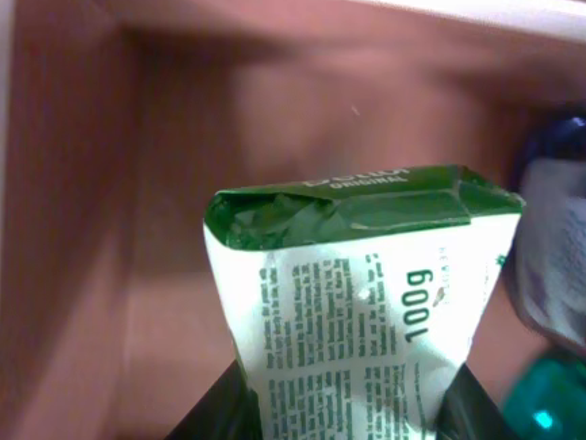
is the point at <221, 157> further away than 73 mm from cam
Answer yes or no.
Yes.

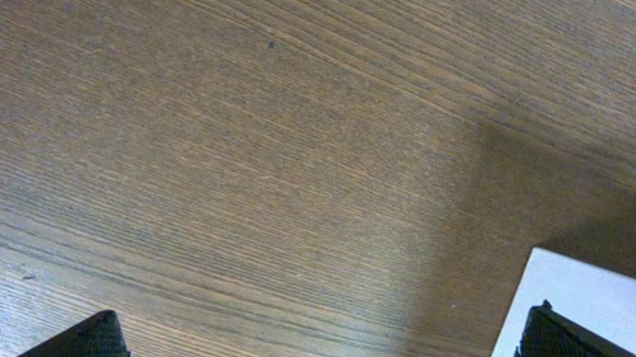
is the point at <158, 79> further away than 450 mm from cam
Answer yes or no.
No.

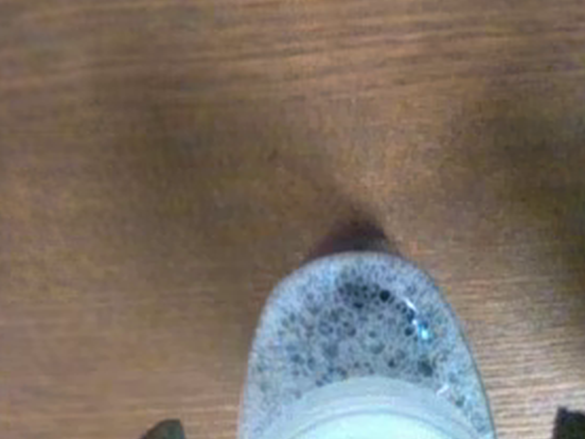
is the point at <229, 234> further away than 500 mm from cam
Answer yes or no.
No.

